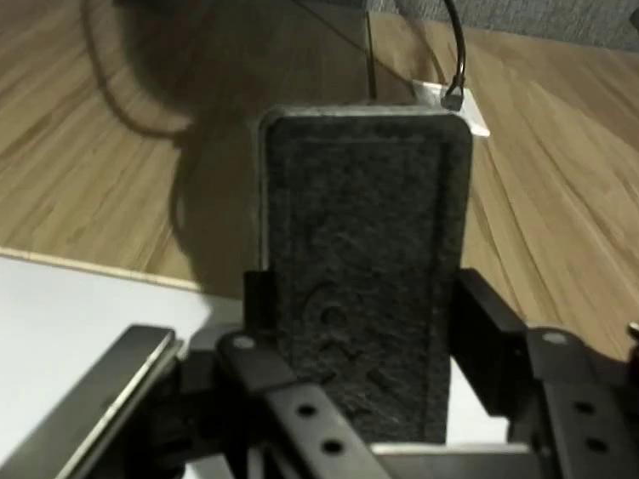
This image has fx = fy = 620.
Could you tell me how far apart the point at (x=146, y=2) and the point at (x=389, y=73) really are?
0.444 metres

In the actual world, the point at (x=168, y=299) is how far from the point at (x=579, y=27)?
1.001 metres

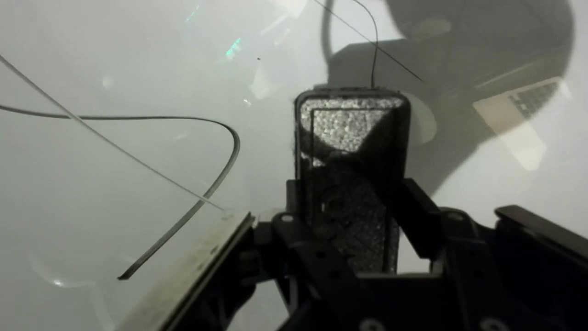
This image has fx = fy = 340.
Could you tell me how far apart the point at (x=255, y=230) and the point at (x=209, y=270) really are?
0.031 metres

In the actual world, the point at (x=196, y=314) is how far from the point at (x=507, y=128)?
0.374 metres

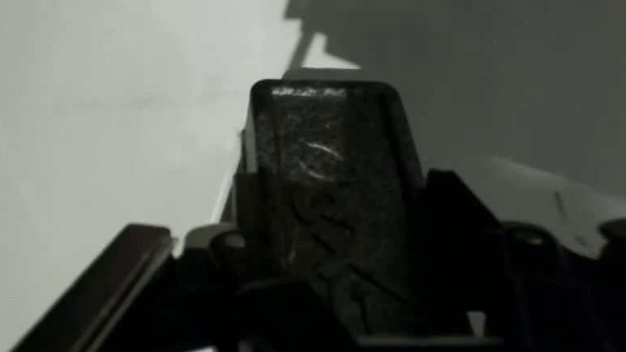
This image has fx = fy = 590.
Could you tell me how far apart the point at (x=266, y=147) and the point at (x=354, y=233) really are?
0.036 metres

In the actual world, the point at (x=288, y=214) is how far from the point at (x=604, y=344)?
0.084 metres

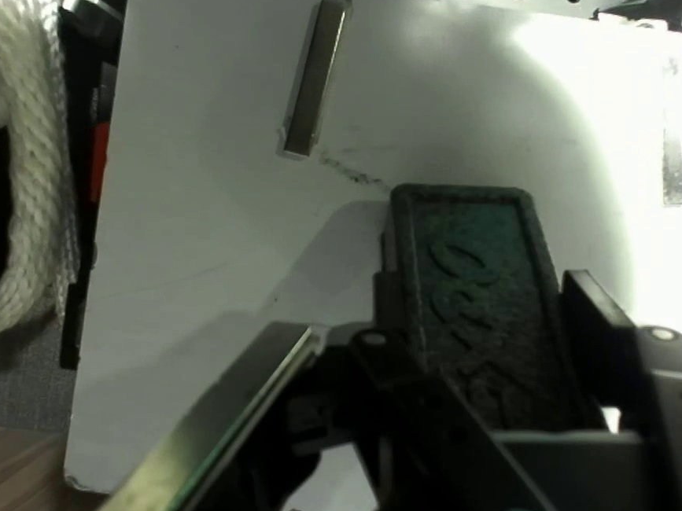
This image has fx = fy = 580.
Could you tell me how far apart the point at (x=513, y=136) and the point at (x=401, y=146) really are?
0.044 metres

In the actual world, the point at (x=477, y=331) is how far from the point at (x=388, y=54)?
0.123 metres

